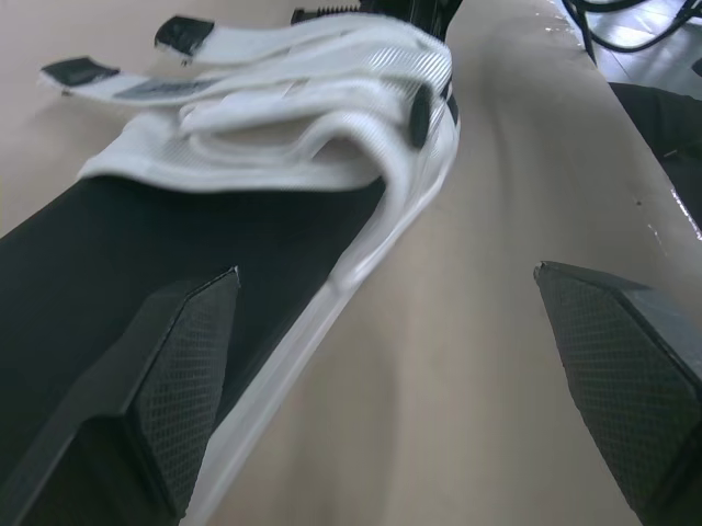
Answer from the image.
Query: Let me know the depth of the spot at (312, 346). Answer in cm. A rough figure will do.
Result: 13 cm
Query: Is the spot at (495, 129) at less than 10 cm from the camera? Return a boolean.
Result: false
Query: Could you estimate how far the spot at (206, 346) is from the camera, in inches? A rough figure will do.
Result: 3 in
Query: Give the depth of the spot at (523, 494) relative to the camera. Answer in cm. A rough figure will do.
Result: 11 cm
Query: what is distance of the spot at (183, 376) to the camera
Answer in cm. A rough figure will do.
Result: 7 cm
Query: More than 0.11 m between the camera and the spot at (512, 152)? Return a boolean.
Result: true
